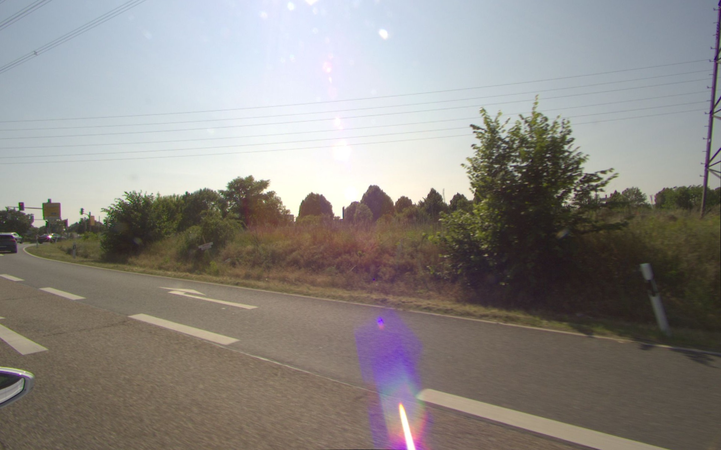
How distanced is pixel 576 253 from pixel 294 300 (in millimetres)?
6326

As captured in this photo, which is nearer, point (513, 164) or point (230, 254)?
point (513, 164)

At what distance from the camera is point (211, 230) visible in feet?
63.5

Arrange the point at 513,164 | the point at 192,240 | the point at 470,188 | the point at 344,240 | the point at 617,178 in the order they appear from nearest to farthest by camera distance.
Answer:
the point at 617,178
the point at 513,164
the point at 470,188
the point at 344,240
the point at 192,240

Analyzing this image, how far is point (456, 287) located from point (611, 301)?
130 inches

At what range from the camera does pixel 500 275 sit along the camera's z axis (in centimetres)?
903

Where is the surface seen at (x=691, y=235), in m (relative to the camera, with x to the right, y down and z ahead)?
(7.45, 0.07, 8.32)

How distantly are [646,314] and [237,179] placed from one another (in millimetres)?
60221

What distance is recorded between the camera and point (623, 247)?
893cm

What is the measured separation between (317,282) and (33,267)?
13644 mm

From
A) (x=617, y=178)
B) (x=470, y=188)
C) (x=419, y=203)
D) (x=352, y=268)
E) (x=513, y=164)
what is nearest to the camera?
(x=617, y=178)

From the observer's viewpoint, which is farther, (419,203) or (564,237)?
(419,203)

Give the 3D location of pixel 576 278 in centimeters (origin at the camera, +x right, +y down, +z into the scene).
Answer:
(507, 104, 868)

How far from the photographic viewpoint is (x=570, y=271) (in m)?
8.16

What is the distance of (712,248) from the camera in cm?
771

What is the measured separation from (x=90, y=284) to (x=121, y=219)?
1446cm

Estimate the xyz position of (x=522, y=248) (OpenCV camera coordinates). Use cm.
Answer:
(414, 40, 948)

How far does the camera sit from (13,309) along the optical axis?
24.4 ft

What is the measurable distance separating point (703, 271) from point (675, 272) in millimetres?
484

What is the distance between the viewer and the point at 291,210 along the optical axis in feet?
223

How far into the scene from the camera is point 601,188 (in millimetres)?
8080

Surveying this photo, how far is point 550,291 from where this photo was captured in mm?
8134

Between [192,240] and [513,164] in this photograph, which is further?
[192,240]
